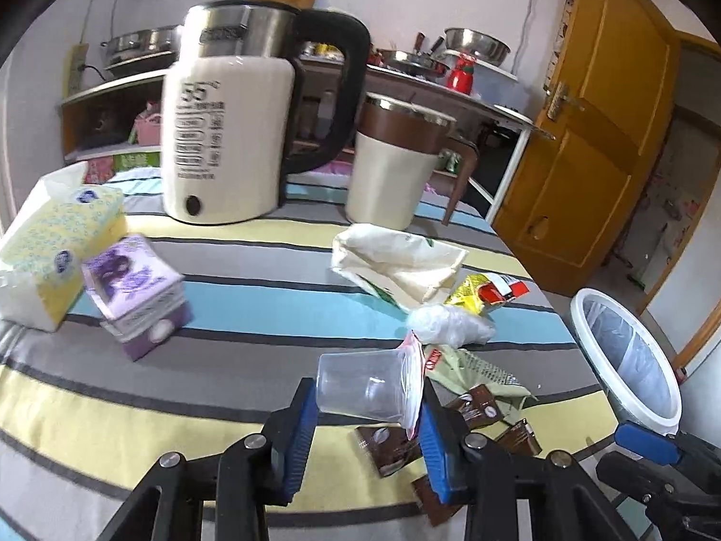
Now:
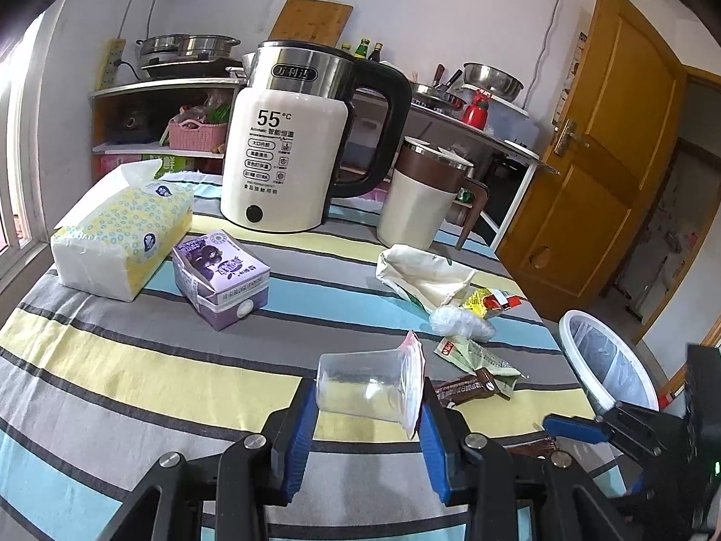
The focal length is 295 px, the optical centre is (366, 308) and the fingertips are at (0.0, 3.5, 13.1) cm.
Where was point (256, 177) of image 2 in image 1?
[188, 163]
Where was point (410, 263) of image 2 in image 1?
[377, 248]
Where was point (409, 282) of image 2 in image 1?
[380, 272]
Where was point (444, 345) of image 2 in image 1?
[429, 355]
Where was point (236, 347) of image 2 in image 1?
[152, 384]
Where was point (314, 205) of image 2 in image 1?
[263, 186]
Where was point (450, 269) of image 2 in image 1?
[431, 251]
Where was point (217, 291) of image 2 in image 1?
[117, 315]
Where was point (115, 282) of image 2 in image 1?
[36, 313]
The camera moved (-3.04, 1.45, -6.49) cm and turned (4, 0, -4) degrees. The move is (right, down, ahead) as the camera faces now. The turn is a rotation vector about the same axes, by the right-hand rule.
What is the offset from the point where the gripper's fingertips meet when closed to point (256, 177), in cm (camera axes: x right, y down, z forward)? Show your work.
Match in image 1: (188, 163)
Lens distortion: too large to triangulate
Estimated depth ≈ 27.4 cm
Right of the camera ≈ -11.7 cm
Down from the camera ≈ -13.8 cm
Offset = (right, down, depth) - fingertips = (-11.7, -13.8, 27.4) - (0.0, 3.5, 13.1) = (-11.7, -17.3, 14.3) cm
Between the fingers? no
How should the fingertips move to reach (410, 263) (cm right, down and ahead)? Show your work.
Match in image 1: (377, 248)
Lens distortion: small
With the camera's turn undone = (377, 248) rotated by (-4, 0, 4) degrees = (380, 270)
Disparity in x = 380 - 410 = -30 px
Pixels from centre = 380 - 366 = 14 px
Depth = (focal length · move right - pixels from centre · move ahead) / disparity = (295 · (-3.04) - 14 · (-6.49)) / (-30) = (-896.8 - (-90.86)) / (-30) = -805.94 / (-30) = 26.9 cm
Right of the camera = (x - centre x) · depth / focal length = (410 - 366) · 26.9 / 295 = 4.0 cm
Down from the camera = (y - centre y) · depth / focal length = (263 - 308) · 26.9 / 295 = -4.1 cm
Offset = (right, down, depth) - fingertips = (4.0, -4.1, 26.9) - (0.0, 3.5, 13.1) = (4.0, -7.6, 13.8) cm
Between the fingers? no
